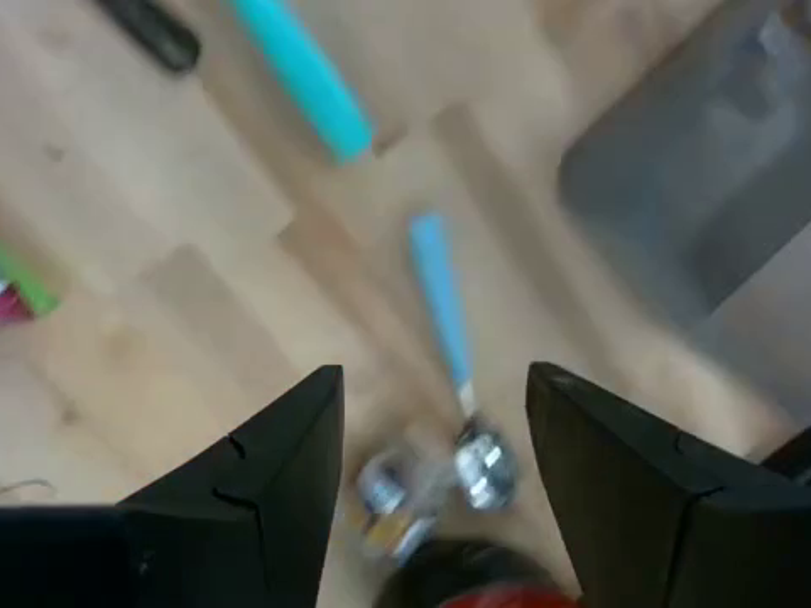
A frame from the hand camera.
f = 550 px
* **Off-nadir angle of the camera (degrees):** 20
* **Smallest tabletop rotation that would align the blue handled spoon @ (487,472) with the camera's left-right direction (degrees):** 72
